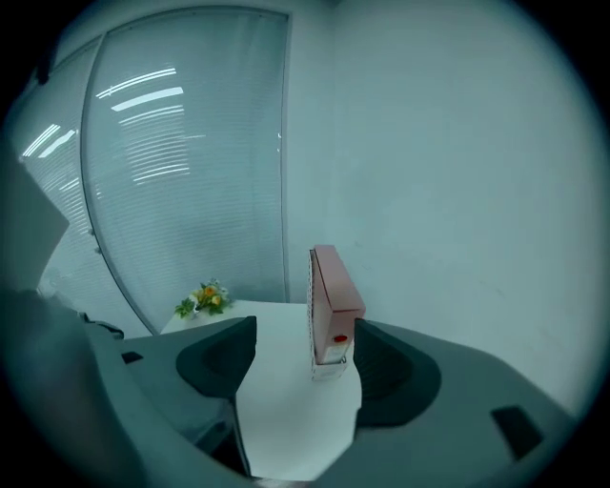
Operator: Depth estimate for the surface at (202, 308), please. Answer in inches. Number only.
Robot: 20.7
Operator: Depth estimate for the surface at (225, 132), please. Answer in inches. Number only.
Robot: 21.7
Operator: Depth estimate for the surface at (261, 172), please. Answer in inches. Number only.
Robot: 27.7
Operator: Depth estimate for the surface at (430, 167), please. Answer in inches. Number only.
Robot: 12.8
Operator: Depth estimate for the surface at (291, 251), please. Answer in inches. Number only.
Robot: 36.4
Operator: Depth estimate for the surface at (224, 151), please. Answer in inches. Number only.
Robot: 23.1
